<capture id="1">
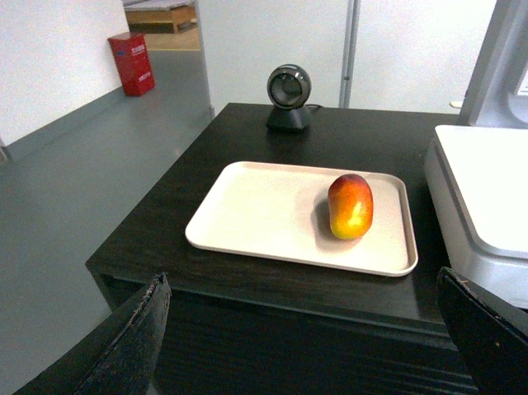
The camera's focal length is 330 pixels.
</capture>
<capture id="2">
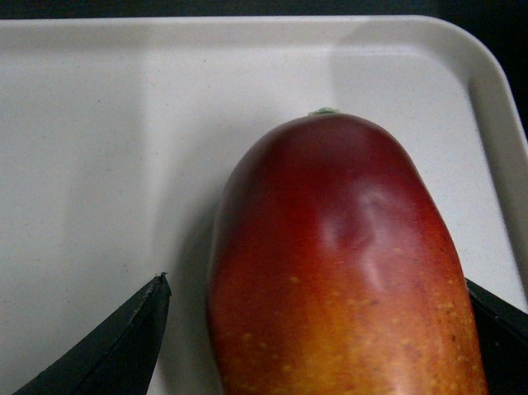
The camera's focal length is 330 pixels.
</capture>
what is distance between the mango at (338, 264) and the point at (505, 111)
0.11 m
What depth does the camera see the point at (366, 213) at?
0.07 m
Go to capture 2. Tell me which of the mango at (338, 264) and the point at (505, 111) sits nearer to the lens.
the mango at (338, 264)
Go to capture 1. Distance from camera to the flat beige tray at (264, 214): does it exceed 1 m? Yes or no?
no
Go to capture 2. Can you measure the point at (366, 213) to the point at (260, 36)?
0.10 m
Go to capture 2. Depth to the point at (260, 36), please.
0.13 m
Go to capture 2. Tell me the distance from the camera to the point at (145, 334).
0.08 m
